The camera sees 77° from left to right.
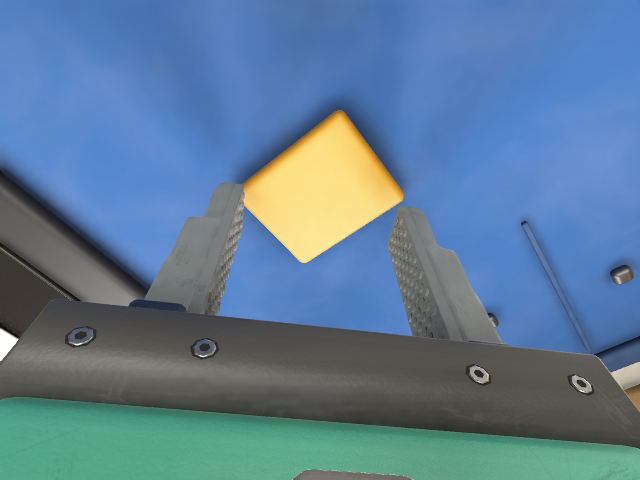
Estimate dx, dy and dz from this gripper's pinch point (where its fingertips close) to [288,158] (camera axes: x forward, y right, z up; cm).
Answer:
(0.3, -1.3, 2.4)

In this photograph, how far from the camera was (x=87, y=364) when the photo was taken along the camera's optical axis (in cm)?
6.4

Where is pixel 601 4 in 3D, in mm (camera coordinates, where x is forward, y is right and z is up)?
(146, 102, 86)

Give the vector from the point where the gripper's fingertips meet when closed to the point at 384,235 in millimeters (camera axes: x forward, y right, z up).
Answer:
(34, 32, -7)

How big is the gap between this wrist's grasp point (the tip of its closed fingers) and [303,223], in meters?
0.022

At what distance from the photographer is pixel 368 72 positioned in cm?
15.7

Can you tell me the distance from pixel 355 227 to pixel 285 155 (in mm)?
46

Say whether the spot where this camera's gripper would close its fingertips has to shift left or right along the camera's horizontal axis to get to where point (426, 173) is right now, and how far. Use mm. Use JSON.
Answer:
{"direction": "right", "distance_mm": 48}

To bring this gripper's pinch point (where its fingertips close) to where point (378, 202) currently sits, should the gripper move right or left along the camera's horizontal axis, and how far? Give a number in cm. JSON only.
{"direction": "right", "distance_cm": 2.6}

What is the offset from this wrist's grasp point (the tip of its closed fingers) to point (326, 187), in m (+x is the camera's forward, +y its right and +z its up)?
(0.011, 0.003, 0.013)

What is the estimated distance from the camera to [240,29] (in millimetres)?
149

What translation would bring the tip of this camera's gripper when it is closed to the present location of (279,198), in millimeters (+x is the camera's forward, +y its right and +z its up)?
(13, -18, 9)

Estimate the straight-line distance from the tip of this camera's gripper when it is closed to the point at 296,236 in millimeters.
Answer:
27

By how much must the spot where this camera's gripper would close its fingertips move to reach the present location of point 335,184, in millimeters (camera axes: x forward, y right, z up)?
(10, 7, 14)

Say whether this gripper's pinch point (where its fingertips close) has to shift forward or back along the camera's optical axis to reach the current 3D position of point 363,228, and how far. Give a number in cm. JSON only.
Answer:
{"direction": "forward", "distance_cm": 3.1}

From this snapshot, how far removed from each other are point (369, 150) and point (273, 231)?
5.7 centimetres

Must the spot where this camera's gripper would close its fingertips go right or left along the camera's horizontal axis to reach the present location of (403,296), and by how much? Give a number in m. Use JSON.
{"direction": "right", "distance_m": 0.030}

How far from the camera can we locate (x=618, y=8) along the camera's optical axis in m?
0.147

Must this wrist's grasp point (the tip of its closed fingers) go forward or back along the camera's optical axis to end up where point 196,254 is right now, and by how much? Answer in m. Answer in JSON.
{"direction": "back", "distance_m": 0.052}

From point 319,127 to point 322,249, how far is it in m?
0.059
